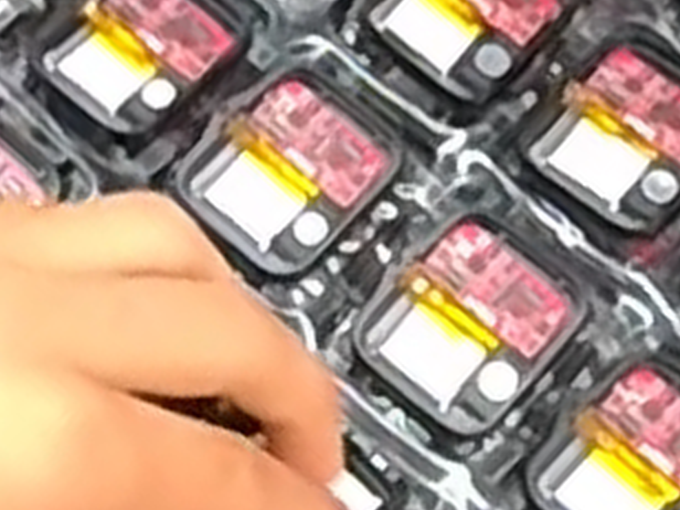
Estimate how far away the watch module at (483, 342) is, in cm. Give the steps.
Endpoints: (530, 253), (409, 405)
Real size: about 4.0 cm
Apparent size = sqrt((530 - 409)^2 + (405 - 253)^2) = 194 px
Focal length: about 1620 px
Distance = focal length * real size / apparent size = 1620 * 4.0 / 194 = 33.4 cm
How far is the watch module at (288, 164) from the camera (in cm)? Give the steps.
Endpoints: (358, 111), (226, 246)
Real size: about 4.1 cm
Apparent size = sqrt((358 - 226)^2 + (246 - 111)^2) = 189 px
Distance = focal length * real size / apparent size = 1620 * 4.1 / 189 = 35.1 cm
